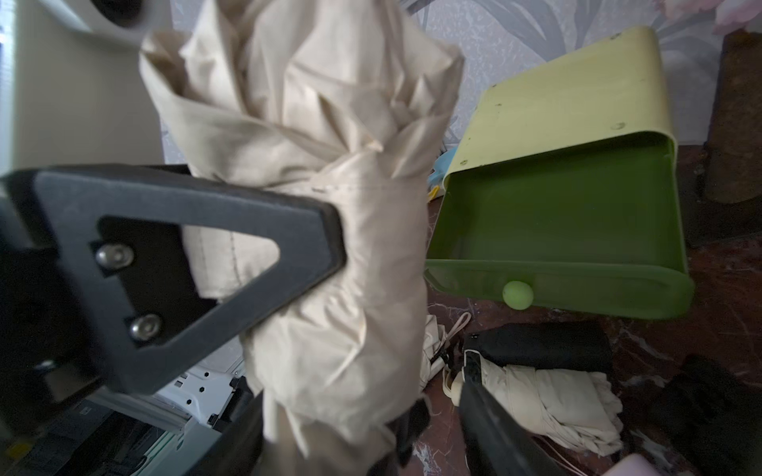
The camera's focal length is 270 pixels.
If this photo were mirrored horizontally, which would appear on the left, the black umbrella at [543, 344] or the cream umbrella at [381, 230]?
the black umbrella

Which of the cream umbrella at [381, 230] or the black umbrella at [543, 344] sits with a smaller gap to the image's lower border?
the black umbrella

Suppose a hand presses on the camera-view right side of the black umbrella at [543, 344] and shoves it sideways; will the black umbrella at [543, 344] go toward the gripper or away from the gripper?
toward the gripper

